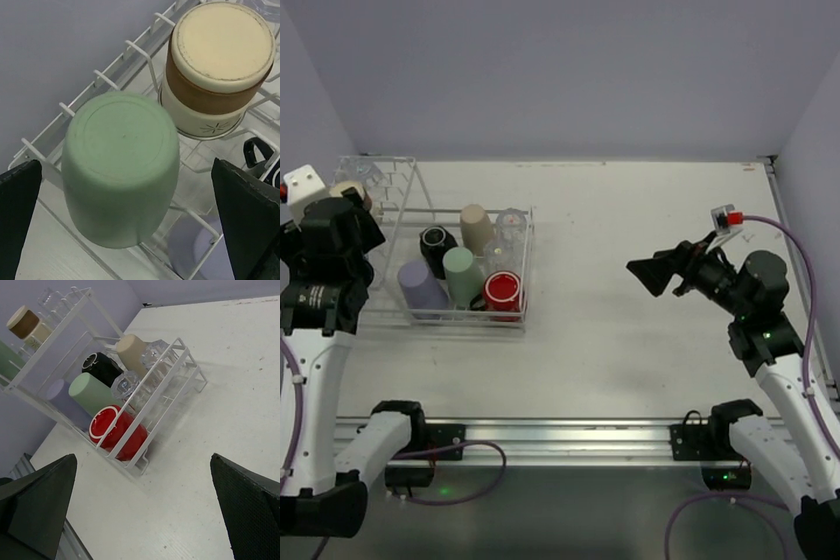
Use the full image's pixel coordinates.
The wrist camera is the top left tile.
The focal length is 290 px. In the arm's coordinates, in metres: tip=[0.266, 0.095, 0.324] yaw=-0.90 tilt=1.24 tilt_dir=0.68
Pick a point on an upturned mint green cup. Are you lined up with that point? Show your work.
Upturned mint green cup: pixel (120, 169)
Where the gripper would land if it went straight down: (123, 182)
Error right in the picture ≈ 0.000 m
Error up in the picture ≈ 0.003 m
Picture right, in the arm's axes = (cos(yaw), sin(yaw)) = (cos(-0.90), sin(-0.90)) = (0.622, -0.783)
Picture up, in the arm's axes = (-sin(yaw), cos(yaw)) = (0.783, 0.622)
Move = error right * picture right + error up * picture up = 0.000 * (0.622, -0.783) + 0.003 * (0.783, 0.622) = (0.002, 0.002) m
New position = tip + move = (0.266, 0.095) + (0.002, 0.002) = (0.268, 0.097) m
Distance to move = sqrt(0.002^2 + 0.002^2) = 0.003 m
Lined up (within 0.02 m)? 0.003 < 0.02, so yes
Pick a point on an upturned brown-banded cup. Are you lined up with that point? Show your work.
Upturned brown-banded cup: pixel (219, 64)
Where the gripper would land if it went straight down: (123, 182)
Error right in the picture ≈ 0.056 m
Error up in the picture ≈ 0.070 m
Picture right, in the arm's axes = (cos(yaw), sin(yaw)) = (cos(-0.90), sin(-0.90)) = (0.622, -0.783)
Picture up, in the arm's axes = (-sin(yaw), cos(yaw)) = (0.783, 0.622)
Move = error right * picture right + error up * picture up = 0.056 * (0.622, -0.783) + 0.070 * (0.783, 0.622) = (0.090, 0.000) m
New position = tip + move = (0.266, 0.095) + (0.090, 0.000) = (0.356, 0.095) m
Distance to move = sqrt(0.090^2 + 0.000^2) = 0.090 m
Lined up (within 0.02 m)? 0.090 >= 0.02, so no
